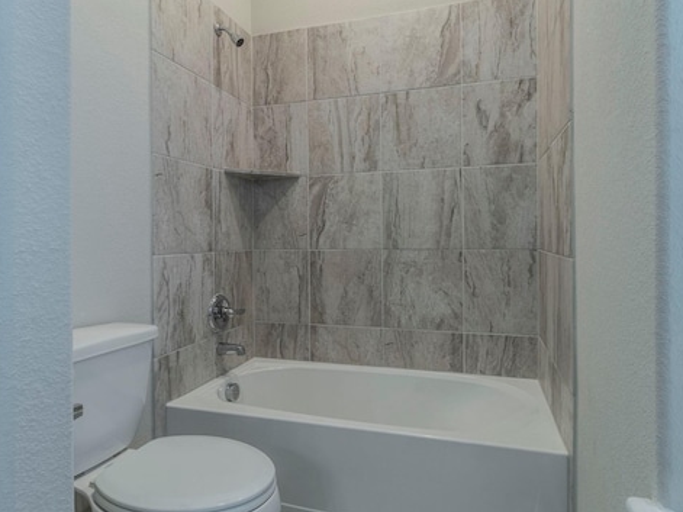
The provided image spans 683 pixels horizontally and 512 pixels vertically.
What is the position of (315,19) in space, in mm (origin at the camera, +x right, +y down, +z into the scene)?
(-129, -1192, 2171)

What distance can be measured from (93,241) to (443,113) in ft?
4.95

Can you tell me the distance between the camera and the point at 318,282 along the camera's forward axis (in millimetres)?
2202

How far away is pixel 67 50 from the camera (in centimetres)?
63

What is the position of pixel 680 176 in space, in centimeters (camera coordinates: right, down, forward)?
(42, -10, 52)

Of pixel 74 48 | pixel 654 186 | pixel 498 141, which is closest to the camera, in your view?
pixel 654 186

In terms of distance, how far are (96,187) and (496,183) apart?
1566 millimetres

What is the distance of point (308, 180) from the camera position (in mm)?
2197

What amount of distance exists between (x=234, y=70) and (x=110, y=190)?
0.98 m

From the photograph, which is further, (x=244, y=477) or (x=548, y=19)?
(x=548, y=19)

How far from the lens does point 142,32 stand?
64.0 inches

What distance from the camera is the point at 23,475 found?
22.5 inches

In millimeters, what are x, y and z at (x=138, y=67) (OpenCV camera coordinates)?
(-746, -696, 1614)

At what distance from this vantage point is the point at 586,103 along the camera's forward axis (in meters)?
0.97

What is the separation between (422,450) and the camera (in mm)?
1423

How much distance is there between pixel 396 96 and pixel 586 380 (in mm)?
1502

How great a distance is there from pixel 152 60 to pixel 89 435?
1315mm

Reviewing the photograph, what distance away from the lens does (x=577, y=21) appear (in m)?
1.06

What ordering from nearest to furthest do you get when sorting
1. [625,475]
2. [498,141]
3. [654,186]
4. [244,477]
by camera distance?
[654,186] < [625,475] < [244,477] < [498,141]

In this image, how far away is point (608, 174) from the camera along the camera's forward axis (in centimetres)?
79

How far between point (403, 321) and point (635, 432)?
1446 mm

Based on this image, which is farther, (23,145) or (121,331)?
(121,331)

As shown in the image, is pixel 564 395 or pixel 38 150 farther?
pixel 564 395
